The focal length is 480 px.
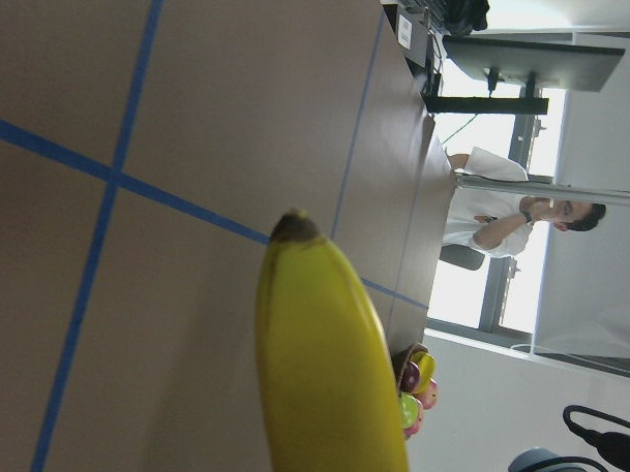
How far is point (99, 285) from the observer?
33.9cm

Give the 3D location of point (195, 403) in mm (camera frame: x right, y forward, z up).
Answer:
(-116, 461, -162)

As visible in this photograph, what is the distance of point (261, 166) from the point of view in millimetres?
499

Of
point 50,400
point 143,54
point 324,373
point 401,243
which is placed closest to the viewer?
point 324,373

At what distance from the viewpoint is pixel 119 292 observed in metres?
0.35

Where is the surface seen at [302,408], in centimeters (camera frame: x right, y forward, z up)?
(-0.3, 12.4, -4.5)

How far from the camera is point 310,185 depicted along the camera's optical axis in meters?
0.61

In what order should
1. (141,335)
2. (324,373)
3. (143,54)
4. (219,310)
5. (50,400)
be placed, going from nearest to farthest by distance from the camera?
(324,373)
(50,400)
(143,54)
(141,335)
(219,310)

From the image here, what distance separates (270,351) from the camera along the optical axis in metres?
0.13

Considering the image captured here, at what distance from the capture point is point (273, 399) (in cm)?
12.7

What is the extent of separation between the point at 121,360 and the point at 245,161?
0.708 ft

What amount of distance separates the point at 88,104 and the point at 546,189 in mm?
1322

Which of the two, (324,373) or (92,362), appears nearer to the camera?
(324,373)

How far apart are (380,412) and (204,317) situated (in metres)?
0.35

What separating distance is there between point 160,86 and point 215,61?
69 millimetres

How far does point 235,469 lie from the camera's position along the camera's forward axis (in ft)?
1.80

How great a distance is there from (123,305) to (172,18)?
21.9 cm

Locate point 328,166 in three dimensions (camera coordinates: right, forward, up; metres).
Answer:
(0.018, 0.645, 0.093)

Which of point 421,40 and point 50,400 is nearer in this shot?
point 50,400

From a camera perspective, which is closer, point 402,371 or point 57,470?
point 57,470

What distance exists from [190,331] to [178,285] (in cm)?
5.1

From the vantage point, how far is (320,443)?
0.12 metres

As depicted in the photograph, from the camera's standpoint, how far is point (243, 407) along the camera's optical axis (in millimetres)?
544
